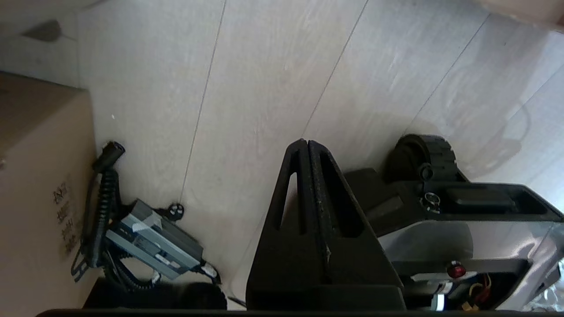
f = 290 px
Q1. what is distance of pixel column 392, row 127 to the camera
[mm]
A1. approx. 600 millimeters

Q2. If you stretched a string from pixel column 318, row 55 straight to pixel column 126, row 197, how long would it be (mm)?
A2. approx. 538 millimeters

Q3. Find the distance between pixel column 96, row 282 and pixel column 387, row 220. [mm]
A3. approx. 784 millimeters

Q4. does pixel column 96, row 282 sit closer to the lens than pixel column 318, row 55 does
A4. no

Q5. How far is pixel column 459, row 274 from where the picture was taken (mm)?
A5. approx. 458 millimeters

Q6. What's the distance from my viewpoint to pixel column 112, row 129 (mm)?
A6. approx. 563 millimeters

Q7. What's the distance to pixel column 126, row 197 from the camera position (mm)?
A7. approx. 676 millimeters

